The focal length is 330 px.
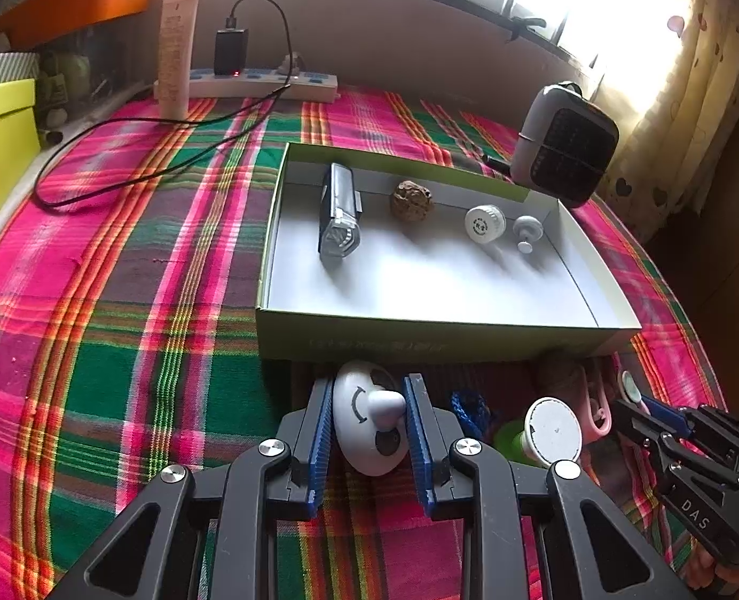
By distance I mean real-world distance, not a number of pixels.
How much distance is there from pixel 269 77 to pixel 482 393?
432mm

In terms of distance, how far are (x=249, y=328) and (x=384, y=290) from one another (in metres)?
0.076

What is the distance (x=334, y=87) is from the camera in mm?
357

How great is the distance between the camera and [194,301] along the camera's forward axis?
0.150m

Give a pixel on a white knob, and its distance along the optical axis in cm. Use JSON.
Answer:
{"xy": [368, 418], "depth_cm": 10.7}

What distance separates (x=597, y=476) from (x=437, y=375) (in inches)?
4.68

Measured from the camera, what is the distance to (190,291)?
153 mm

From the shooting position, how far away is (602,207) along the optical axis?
16.22 inches

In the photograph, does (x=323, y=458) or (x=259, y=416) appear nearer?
(x=323, y=458)

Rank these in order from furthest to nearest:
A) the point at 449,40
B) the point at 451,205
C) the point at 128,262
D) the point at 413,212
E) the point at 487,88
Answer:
the point at 487,88 → the point at 449,40 → the point at 451,205 → the point at 413,212 → the point at 128,262

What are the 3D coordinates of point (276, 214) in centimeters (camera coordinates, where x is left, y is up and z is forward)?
(5.2, 4.7, 17.3)

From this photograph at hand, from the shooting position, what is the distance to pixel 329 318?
11.9 cm

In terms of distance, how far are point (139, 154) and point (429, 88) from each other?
50.6cm

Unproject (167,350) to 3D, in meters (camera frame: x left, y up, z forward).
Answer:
(0.093, -0.024, 0.130)

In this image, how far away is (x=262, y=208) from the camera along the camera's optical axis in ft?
0.672

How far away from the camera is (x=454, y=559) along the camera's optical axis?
0.330 ft

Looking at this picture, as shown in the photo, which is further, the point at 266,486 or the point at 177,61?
the point at 177,61

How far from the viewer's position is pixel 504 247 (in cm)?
24.1
